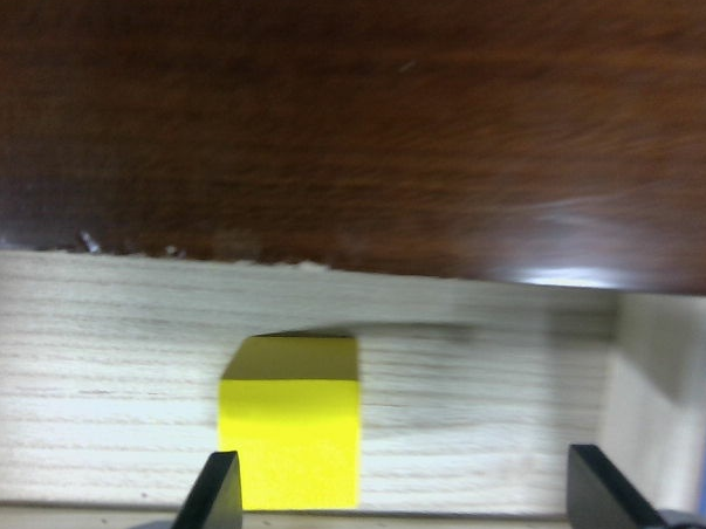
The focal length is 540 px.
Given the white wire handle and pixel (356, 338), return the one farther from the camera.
not in frame
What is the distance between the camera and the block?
18.9 centimetres
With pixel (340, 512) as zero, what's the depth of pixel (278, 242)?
-10.7 centimetres
